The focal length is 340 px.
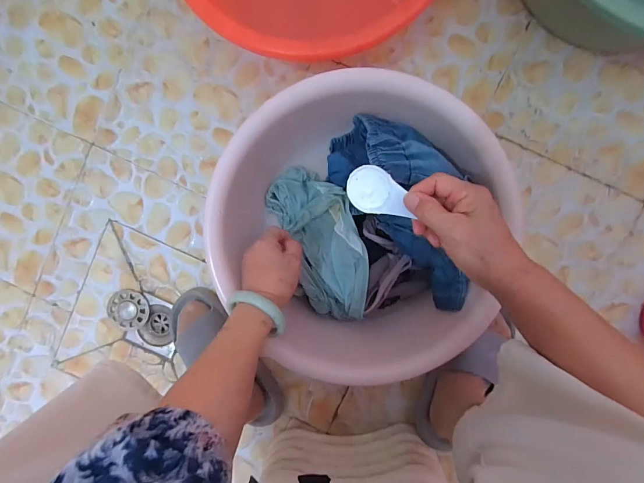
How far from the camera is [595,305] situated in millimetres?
558

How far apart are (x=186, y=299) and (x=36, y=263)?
0.289m

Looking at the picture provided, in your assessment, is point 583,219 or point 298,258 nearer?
point 298,258

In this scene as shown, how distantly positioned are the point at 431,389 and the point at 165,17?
76.4 cm

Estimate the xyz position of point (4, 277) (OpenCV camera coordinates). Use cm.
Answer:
(-58.9, 6.7, 62.4)

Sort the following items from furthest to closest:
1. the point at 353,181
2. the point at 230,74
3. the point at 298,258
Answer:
the point at 230,74, the point at 298,258, the point at 353,181

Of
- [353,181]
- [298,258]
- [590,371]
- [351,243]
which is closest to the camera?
[590,371]

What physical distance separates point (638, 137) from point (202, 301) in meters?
0.749

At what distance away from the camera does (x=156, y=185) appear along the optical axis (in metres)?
0.596

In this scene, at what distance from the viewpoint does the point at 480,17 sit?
0.528 metres

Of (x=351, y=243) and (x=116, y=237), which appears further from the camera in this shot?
(x=116, y=237)

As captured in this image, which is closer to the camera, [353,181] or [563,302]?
[563,302]

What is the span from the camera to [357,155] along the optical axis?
480mm

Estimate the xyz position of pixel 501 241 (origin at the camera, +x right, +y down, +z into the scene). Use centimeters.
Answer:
(15.6, 0.0, 29.4)

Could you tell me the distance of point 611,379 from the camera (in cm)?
25.4

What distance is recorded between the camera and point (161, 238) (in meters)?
0.602

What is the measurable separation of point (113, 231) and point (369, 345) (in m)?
0.492

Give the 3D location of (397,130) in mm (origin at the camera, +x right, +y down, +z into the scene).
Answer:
(106, -154, 468)

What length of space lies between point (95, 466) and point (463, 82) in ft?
2.082

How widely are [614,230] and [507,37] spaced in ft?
1.146

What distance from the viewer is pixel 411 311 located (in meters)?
0.517

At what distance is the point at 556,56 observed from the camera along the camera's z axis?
52.3cm

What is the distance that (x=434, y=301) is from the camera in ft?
1.651
